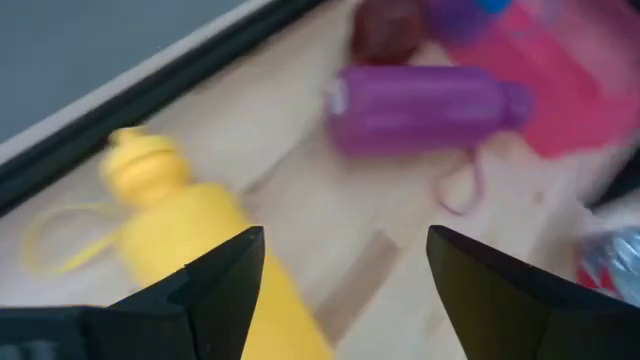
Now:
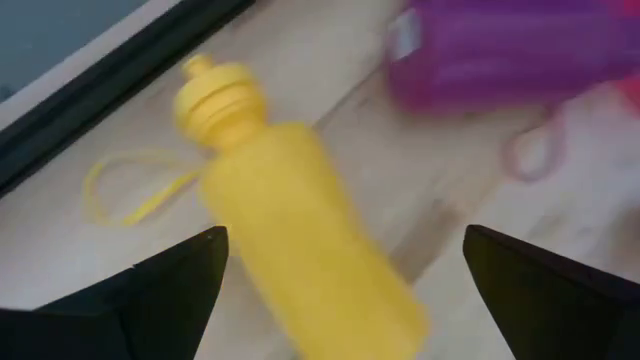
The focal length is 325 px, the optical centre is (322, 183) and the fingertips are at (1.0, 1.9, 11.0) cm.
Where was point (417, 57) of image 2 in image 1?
[348, 112]
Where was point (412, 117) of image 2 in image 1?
[350, 161]
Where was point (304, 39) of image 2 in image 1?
[258, 102]
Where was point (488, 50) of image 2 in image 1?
[403, 105]
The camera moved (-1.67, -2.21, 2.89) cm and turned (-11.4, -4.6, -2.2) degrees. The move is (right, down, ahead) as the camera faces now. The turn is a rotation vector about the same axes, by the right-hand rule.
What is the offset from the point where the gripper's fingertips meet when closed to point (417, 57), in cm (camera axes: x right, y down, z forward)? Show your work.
In image 1: (348, 112)
Lens distortion: small
With the camera's turn undone = (348, 112) rotated by (11.4, 4.6, 2.2) degrees = (381, 41)
Parallax in x = 381 - 417 = -36 px
Pixels from centre = 381 - 322 = 59 px
Depth = (focal length * move right - pixels from centre * move ahead) / parallax = (325 * (-1.67) - 59 * 2.89) / (-36) = (-542.75 - 170.51) / (-36) = -713.26 / (-36) = 19.8 cm
Right of the camera = (x - centre x) * depth / focal length = (417 - 322) * 19.8 / 325 = 5.8 cm
Down from the camera = (y - centre y) * depth / focal length = (57 - 183) * 19.8 / 325 = -7.7 cm
Offset = (right, down, depth) - fingertips = (5.8, -7.7, 19.8) - (1.0, 1.9, 11.0) = (4.8, -9.6, 8.8) cm
Would the fingertips close on that exact spot? no
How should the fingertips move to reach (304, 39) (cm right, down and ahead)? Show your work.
In image 1: (258, 102)
Lens distortion: small
With the camera's turn undone = (258, 102) rotated by (11.4, 4.6, 2.2) degrees = (286, 28)
Parallax in x = 286 - 304 = -18 px
Pixels from centre = 286 - 322 = -36 px
Depth = (focal length * move right - pixels from centre * move ahead) / parallax = (325 * (-1.67) - (-36) * 2.89) / (-18) = (-542.75 - (-104.04)) / (-18) = -438.71 / (-18) = 24.4 cm
Right of the camera = (x - centre x) * depth / focal length = (304 - 322) * 24.4 / 325 = -1.4 cm
Down from the camera = (y - centre y) * depth / focal length = (39 - 183) * 24.4 / 325 = -10.8 cm
Offset = (right, down, depth) - fingertips = (-1.4, -10.8, 24.4) - (1.0, 1.9, 11.0) = (-2.4, -12.7, 13.4) cm
Would the fingertips close on that exact spot? no
